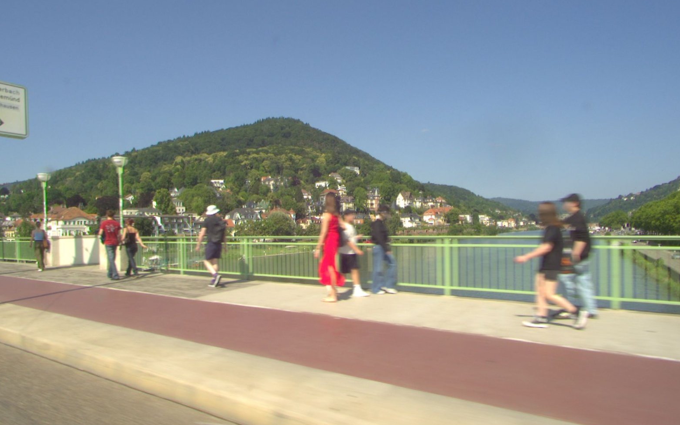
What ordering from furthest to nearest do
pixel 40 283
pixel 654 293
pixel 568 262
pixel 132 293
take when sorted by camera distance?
pixel 40 283 → pixel 132 293 → pixel 654 293 → pixel 568 262

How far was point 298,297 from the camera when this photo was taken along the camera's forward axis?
7869 millimetres

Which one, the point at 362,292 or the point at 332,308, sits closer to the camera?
the point at 332,308

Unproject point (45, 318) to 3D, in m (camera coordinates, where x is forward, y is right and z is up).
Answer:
(6.35, -4.60, -1.59)

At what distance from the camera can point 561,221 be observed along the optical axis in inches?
212

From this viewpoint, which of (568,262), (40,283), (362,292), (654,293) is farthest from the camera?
(40,283)

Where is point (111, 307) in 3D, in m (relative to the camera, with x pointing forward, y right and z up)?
(7.12, -3.95, -1.58)

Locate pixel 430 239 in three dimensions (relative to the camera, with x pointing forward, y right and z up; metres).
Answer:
(8.01, 1.66, -0.48)

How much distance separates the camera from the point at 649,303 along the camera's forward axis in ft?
20.7

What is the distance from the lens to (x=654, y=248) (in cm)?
635

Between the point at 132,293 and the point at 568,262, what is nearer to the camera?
the point at 568,262

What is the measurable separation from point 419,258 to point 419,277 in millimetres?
341

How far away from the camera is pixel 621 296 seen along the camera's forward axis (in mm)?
6524

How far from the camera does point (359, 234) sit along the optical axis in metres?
8.13

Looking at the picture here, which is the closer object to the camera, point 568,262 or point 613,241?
point 568,262

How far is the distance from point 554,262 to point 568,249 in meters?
0.22

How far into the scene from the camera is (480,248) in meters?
7.61

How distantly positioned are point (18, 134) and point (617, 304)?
15.9 meters

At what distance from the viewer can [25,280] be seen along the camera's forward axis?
11.2 metres

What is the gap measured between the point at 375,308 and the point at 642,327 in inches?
137

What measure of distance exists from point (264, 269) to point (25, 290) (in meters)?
5.45

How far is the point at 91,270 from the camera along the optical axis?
13.4m

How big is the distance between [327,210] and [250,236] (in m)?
3.54
